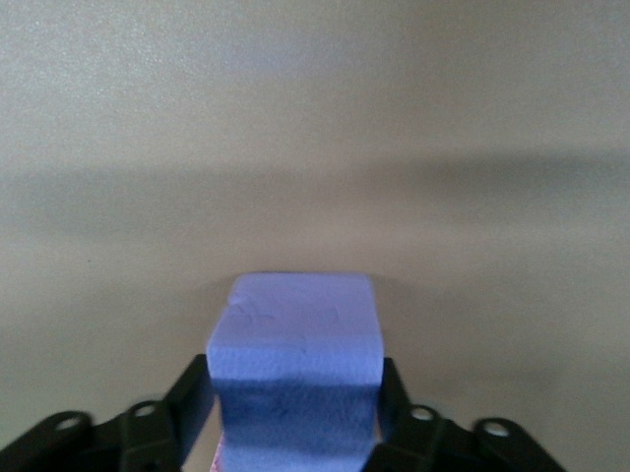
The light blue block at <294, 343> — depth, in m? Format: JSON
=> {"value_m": 0.118}
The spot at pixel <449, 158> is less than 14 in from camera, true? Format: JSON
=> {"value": true}
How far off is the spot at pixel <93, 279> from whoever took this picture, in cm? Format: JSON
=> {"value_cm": 18.0}
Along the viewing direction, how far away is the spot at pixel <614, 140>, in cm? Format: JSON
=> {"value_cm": 15.2}
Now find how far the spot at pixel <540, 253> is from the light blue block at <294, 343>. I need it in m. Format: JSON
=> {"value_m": 0.120}
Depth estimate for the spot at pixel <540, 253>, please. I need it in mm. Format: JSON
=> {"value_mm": 168}
